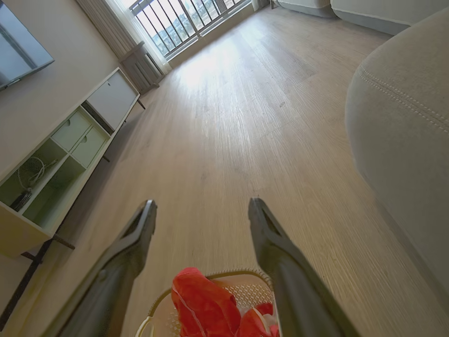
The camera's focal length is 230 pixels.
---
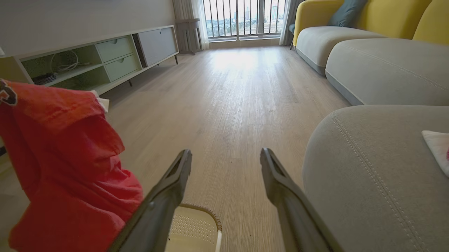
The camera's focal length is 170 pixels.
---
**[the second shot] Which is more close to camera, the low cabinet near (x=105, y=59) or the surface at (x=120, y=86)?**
The low cabinet near (x=105, y=59) is in front.

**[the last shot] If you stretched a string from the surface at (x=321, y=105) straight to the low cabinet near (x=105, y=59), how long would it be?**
About 1.66 meters apart.

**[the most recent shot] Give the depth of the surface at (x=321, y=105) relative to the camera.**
Estimated at 1.16 meters.

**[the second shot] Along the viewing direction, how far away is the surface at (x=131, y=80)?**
The camera is 2.10 meters from the surface at (x=131, y=80).

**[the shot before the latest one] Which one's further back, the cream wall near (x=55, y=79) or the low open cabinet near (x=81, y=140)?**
The cream wall, it's more distant.

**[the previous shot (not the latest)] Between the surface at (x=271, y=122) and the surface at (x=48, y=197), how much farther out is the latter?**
I'd say 0.41 meters.

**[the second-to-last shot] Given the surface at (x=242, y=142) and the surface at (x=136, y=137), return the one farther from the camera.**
The surface at (x=136, y=137), I'd say.

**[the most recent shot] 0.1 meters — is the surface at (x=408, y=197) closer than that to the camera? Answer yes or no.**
no

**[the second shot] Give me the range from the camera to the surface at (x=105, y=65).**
About 1.35 meters from the camera.

